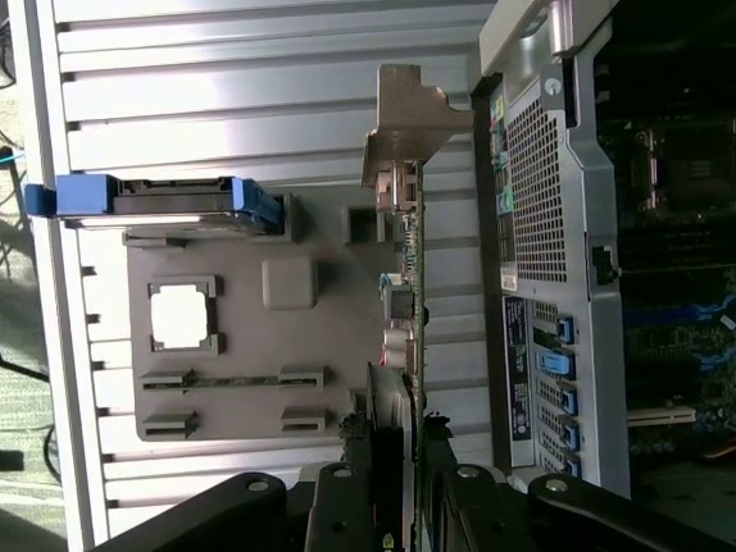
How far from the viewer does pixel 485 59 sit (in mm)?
355

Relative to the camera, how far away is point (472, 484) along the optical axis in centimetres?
10.0

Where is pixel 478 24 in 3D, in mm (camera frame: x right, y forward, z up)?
(90, 415, 205)

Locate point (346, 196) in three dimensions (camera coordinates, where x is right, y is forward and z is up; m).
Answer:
(-0.017, 0.413, 0.064)

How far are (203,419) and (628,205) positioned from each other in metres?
0.387

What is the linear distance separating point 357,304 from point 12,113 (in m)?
1.268

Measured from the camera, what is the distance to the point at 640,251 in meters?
0.402

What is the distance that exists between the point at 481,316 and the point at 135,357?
11.33 inches

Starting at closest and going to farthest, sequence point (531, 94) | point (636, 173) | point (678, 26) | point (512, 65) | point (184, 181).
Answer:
1. point (184, 181)
2. point (531, 94)
3. point (512, 65)
4. point (678, 26)
5. point (636, 173)

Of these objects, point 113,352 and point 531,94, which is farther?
point 113,352

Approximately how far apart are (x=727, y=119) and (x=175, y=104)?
0.446m

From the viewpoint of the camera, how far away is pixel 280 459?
1.389ft

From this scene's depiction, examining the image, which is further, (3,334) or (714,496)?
(3,334)

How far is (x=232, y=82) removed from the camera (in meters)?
0.415

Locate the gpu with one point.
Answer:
(404, 296)

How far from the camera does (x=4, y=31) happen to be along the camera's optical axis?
1233 mm

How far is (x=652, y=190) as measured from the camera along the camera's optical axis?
401mm

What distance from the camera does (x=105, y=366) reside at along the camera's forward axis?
42.1 cm
